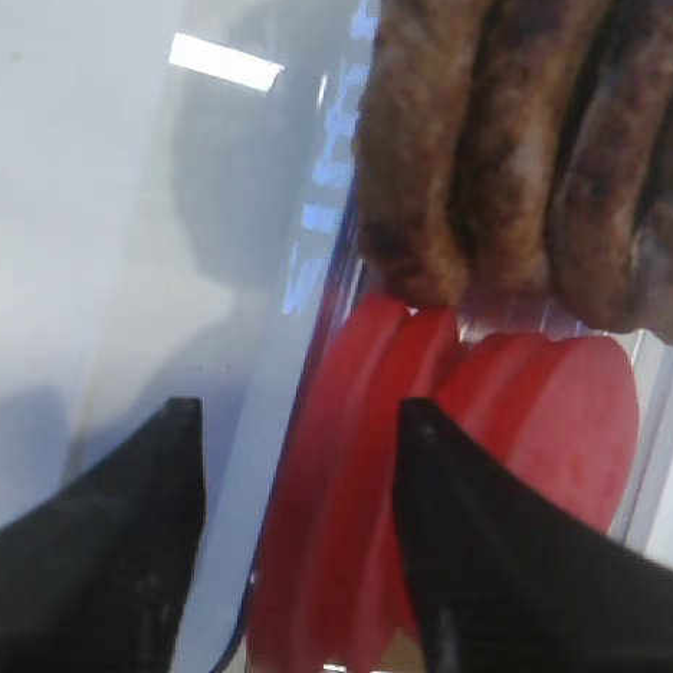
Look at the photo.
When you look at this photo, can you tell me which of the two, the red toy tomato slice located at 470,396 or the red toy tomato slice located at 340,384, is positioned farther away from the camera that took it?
The red toy tomato slice located at 470,396.
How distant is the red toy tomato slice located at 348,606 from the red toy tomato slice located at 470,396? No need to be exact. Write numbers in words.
Five centimetres.
